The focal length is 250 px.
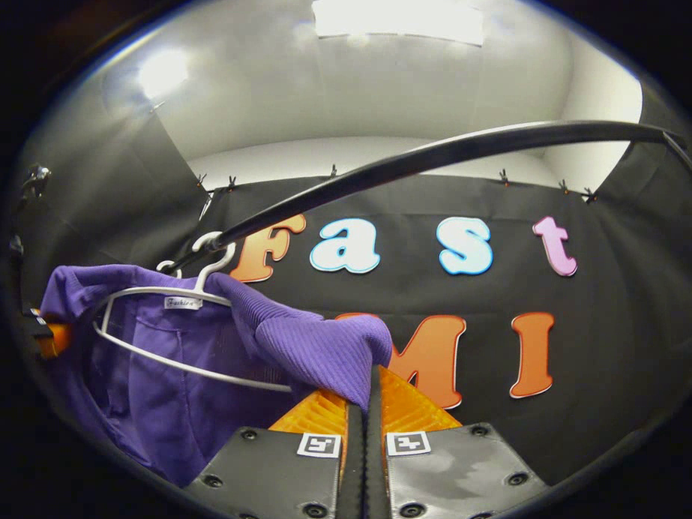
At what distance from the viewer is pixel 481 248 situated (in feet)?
2.243

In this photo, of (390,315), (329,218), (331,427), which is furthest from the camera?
(329,218)

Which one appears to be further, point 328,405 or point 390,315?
point 390,315

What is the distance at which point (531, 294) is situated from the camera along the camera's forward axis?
0.576m

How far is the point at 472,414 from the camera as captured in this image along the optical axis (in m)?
0.456

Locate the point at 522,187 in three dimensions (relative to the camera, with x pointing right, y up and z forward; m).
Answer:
(0.725, 0.343, 0.763)

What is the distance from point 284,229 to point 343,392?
2.488 ft

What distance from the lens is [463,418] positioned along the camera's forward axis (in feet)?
1.498

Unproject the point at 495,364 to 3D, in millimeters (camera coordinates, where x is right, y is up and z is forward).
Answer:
(405, -326, 512)

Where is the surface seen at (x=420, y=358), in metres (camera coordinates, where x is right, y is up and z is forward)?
(0.192, -0.295, 0.566)

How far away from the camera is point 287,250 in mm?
768

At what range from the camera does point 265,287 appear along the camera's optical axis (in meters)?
0.712

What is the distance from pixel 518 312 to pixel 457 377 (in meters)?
0.281

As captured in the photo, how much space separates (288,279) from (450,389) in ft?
1.930

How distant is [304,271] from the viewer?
72.8 centimetres

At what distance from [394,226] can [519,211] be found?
49.7 cm

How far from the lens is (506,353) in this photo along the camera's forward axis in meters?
0.517

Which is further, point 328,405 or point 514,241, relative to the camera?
point 514,241

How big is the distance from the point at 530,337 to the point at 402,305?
410mm

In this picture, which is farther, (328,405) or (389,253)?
(389,253)

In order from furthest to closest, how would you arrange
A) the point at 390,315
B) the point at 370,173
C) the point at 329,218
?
the point at 329,218 → the point at 390,315 → the point at 370,173

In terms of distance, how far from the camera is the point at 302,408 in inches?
3.54

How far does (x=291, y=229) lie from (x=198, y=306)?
1.939ft
